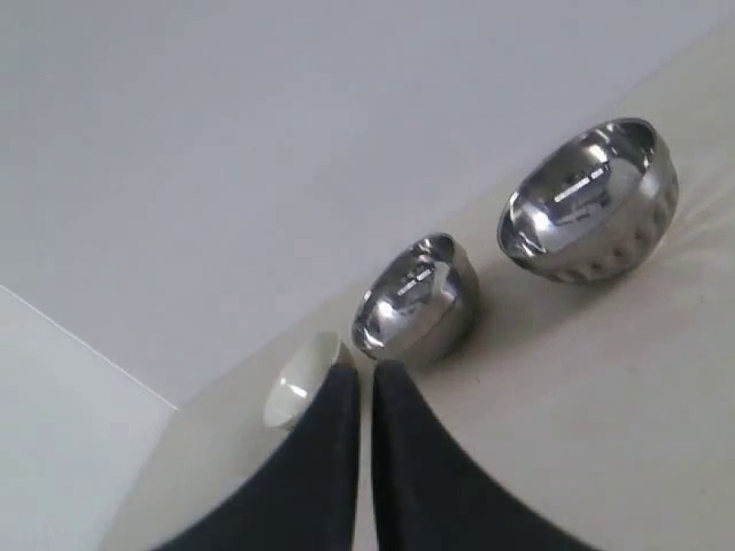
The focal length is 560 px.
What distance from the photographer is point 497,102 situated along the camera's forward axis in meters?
0.64

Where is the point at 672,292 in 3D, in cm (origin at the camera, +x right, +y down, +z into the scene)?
(20.2, 2.6, 37.6)

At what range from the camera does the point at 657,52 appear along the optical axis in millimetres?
581

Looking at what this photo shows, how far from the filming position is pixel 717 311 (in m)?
0.34

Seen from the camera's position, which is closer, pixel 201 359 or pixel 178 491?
pixel 178 491

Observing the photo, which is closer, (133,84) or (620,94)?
(620,94)

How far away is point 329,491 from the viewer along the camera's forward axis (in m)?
0.07

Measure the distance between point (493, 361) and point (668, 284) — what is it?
5.90 inches

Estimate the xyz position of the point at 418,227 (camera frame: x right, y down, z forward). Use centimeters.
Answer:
(7.1, -3.4, 76.3)

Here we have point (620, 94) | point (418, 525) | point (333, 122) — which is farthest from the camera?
point (333, 122)

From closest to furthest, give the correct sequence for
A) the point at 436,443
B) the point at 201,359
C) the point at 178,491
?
1. the point at 436,443
2. the point at 178,491
3. the point at 201,359

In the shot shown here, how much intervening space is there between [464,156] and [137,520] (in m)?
0.73

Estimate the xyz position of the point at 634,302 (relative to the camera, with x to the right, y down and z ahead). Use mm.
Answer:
(186, 34, 396)

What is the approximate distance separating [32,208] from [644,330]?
0.85 meters

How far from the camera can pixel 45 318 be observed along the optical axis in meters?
1.01

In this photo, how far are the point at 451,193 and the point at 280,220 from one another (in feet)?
0.80

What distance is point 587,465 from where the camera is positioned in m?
0.34

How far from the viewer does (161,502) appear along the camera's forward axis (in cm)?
85.2

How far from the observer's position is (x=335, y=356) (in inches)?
25.16

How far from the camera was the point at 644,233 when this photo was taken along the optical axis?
388 millimetres

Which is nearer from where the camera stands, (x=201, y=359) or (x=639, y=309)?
(x=639, y=309)

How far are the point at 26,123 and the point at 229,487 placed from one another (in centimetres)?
55.2

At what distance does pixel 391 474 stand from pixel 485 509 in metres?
0.01
